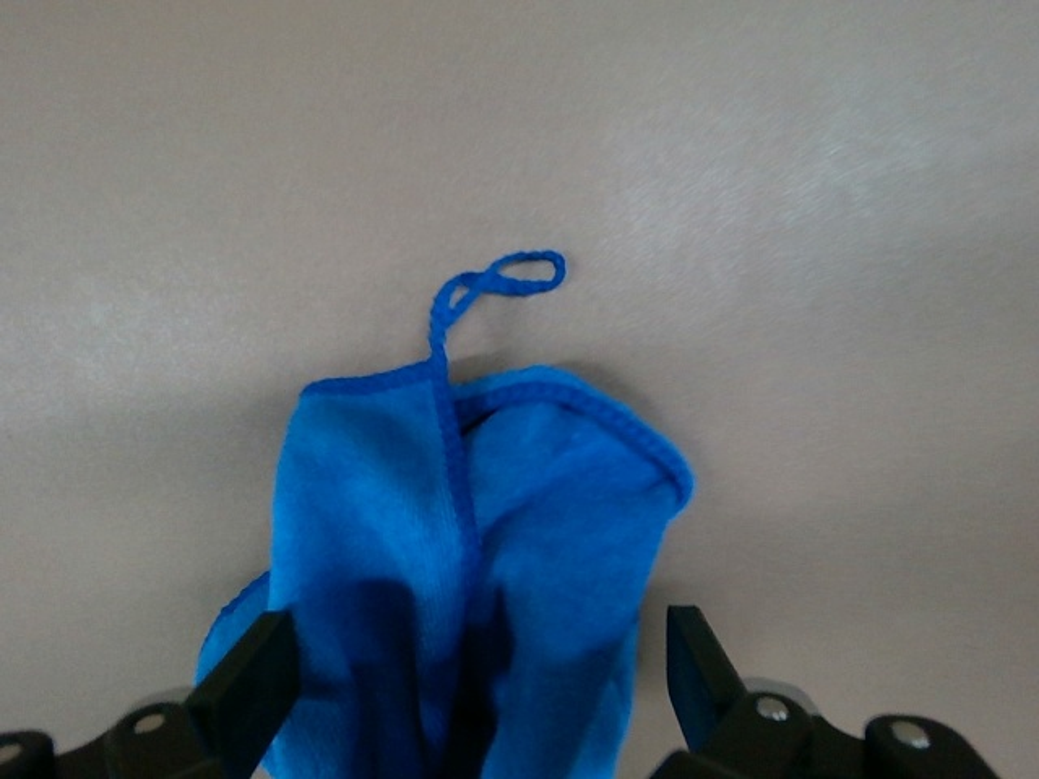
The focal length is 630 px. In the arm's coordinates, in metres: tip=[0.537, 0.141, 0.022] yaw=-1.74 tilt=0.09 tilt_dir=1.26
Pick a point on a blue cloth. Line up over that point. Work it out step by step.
Blue cloth: pixel (473, 537)
Spot straight below the gripper: (482, 620)
Error right in the picture ≈ 0.001 m
Error up in the picture ≈ 0.029 m
Picture right, in the arm's axes = (cos(yaw), sin(yaw)) = (cos(-1.74), sin(-1.74)) = (-0.168, -0.986)
Picture up, in the arm's axes = (-sin(yaw), cos(yaw)) = (0.986, -0.168)
Move = error right × picture right + error up × picture up = 0.001 × (-0.168, -0.986) + 0.029 × (0.986, -0.168) = (0.028, -0.006) m
New position = tip + move = (0.537, 0.141) + (0.028, -0.006) = (0.565, 0.135) m
Length of the move = √(0.028² + (-0.006)²) = 0.029 m
Lined up to begin with (within 0.02 m)? 0.029 ≥ 0.02, so no
